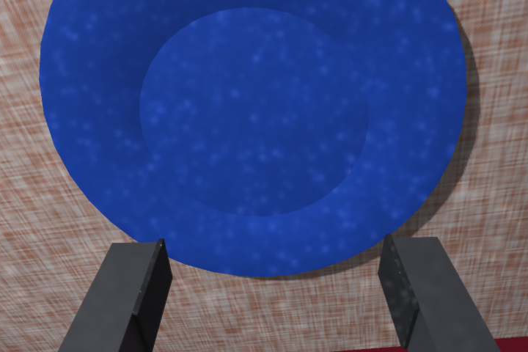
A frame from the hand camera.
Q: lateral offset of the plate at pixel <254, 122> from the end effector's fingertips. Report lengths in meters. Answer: 0.010 to the left
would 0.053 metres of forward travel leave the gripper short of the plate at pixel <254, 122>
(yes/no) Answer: Yes.
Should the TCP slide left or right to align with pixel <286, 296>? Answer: right
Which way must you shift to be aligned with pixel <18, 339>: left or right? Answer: left
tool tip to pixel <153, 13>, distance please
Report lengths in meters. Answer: 0.150
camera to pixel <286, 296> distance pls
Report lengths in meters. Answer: 0.334
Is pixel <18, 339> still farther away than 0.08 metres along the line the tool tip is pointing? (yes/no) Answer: Yes.
